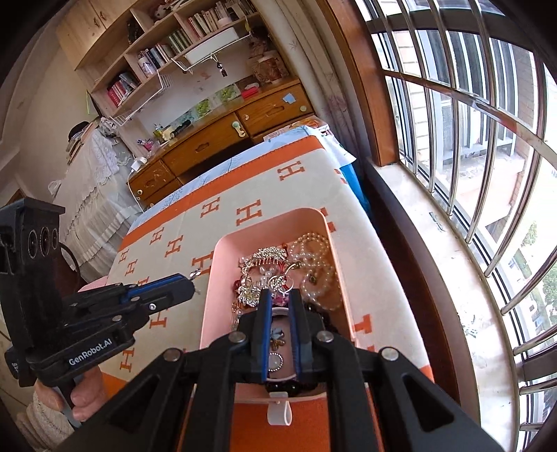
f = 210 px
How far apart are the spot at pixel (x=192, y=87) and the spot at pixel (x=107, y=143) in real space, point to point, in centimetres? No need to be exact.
71
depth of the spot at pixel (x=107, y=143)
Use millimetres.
977
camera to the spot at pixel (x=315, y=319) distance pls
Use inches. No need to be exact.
4
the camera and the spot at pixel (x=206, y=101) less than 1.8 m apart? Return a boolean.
true
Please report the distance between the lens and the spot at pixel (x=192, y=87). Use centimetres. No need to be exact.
112
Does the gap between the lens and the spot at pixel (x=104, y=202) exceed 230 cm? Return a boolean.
false
